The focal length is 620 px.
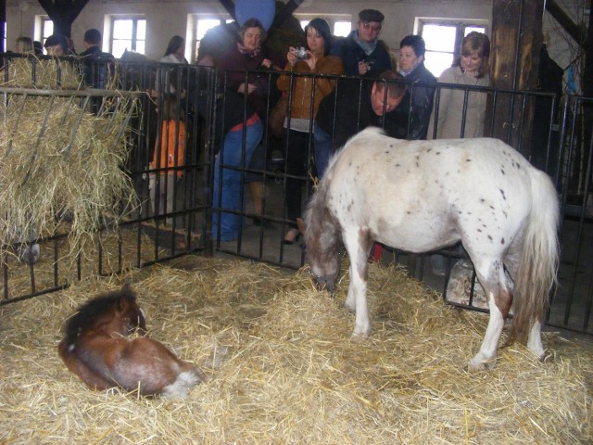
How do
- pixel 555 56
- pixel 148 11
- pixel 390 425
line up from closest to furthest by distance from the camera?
pixel 390 425
pixel 555 56
pixel 148 11

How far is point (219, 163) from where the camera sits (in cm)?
603

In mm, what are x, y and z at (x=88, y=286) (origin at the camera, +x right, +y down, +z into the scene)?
(-1587, 484, 4762)

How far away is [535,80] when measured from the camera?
487 centimetres

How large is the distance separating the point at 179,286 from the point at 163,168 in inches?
41.4

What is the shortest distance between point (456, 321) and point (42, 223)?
2.92 metres

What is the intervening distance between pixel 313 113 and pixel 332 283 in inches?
65.2

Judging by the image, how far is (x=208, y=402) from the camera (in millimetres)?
3201

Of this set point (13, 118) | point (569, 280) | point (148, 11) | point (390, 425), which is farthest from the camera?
point (148, 11)

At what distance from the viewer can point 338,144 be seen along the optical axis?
541 cm

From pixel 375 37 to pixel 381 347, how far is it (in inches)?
141

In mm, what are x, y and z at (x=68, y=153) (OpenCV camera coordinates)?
(-1441, -435, 3938)

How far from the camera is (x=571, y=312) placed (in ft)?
16.8

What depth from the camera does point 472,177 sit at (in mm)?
3693

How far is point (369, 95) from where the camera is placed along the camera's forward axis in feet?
17.4

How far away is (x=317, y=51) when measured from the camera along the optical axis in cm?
627

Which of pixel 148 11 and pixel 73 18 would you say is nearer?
pixel 73 18

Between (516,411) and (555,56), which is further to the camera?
(555,56)

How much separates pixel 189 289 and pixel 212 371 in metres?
1.56

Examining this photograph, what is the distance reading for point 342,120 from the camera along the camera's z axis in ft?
17.7

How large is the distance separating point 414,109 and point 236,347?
2473 mm

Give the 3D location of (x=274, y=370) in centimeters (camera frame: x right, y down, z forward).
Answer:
(-13, 85, 359)

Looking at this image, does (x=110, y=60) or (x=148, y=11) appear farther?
(x=148, y=11)
